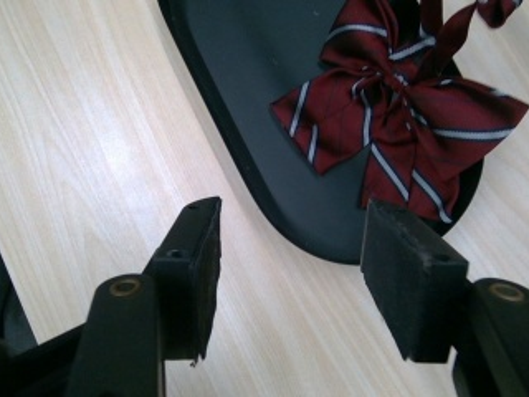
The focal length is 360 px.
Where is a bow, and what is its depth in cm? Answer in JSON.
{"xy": [428, 119], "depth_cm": 20.8}
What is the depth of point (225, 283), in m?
0.259
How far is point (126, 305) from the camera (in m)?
0.063
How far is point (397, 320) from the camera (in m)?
0.082
